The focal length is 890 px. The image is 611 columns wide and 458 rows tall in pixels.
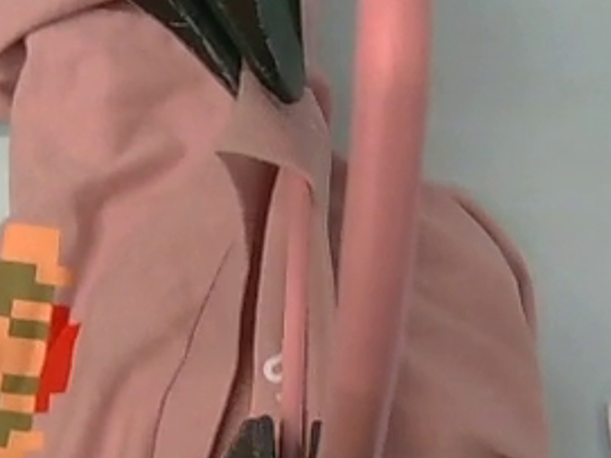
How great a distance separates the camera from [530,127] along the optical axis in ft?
1.234

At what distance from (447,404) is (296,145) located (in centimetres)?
10.1

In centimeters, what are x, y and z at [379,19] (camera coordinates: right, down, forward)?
(0.6, -1.7, 7.5)

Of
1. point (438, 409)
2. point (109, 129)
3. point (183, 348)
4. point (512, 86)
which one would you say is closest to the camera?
point (438, 409)

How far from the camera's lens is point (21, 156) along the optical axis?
1.103 feet

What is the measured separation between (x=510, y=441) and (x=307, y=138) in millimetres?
122

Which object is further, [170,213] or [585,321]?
[585,321]

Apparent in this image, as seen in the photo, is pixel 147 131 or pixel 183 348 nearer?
pixel 183 348

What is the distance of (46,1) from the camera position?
0.342 metres

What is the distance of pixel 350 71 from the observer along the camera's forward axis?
14.84 inches

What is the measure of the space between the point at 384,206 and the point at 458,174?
29.7cm

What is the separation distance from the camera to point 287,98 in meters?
0.219

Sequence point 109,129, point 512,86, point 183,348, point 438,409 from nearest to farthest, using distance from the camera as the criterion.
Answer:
point 438,409 → point 183,348 → point 109,129 → point 512,86

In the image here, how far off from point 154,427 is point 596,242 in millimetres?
194

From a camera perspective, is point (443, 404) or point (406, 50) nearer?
point (406, 50)

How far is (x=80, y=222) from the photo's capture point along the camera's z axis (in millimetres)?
325

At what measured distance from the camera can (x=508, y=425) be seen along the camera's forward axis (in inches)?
10.85

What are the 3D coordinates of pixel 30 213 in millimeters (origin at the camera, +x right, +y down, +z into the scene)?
(-100, -5, 324)

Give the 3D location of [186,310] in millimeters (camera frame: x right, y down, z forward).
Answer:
(-40, 28, 298)

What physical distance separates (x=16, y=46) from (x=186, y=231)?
108 millimetres

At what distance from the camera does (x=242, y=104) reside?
0.217 m

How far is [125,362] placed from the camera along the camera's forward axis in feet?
0.958

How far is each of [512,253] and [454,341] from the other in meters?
0.058
